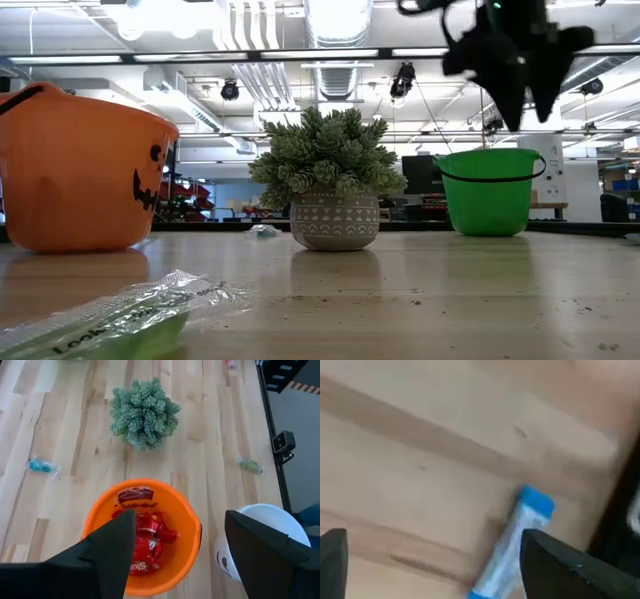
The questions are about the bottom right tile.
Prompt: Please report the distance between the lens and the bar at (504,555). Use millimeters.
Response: 273 millimeters.

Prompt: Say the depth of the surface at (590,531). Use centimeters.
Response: 31.7 centimeters.

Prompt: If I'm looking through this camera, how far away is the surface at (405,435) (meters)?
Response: 0.237 meters.

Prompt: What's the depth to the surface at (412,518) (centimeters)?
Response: 24.9 centimeters.

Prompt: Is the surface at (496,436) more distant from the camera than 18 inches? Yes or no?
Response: No.

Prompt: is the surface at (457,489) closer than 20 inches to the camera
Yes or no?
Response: Yes.

